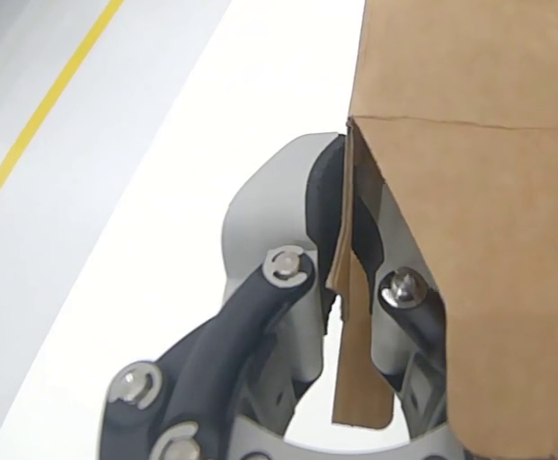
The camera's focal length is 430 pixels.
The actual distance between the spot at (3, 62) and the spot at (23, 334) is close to 1.4 m.
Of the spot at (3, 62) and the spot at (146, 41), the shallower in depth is the spot at (146, 41).
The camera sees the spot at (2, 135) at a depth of 1.9 m.
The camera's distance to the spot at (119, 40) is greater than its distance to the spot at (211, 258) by 1.4 m.
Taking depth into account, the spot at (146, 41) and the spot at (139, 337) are 1.6 m apart.
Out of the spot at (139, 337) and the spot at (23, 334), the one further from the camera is the spot at (23, 334).
